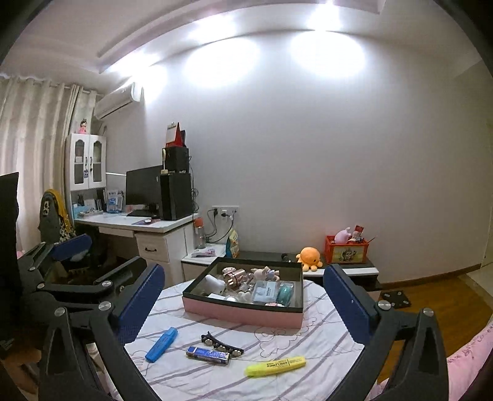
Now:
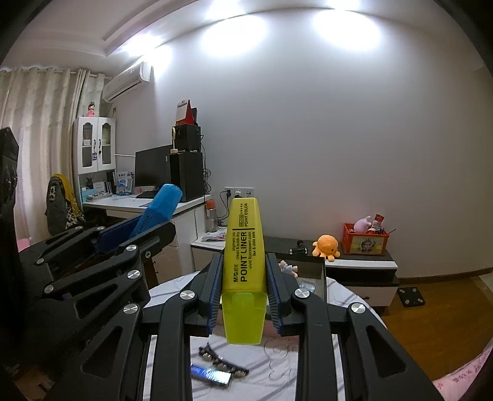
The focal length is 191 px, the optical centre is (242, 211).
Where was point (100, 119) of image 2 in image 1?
[92, 137]
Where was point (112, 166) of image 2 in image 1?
[102, 184]
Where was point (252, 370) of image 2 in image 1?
[246, 350]
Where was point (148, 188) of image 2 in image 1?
[139, 206]
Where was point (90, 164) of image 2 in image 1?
[81, 181]
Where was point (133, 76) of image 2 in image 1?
[124, 96]
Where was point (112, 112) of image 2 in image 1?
[103, 130]
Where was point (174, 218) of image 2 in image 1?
[165, 236]
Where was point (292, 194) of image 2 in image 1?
[276, 211]
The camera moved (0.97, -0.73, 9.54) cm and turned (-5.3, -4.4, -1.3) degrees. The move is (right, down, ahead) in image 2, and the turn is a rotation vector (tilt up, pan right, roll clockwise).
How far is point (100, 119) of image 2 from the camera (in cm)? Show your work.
In image 1: (92, 137)
Lens distortion: too large to triangulate
Estimated depth ~ 164.9 cm
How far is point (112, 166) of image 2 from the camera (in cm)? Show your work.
In image 1: (102, 184)
Lens distortion: too large to triangulate
Estimated depth ~ 196.0 cm
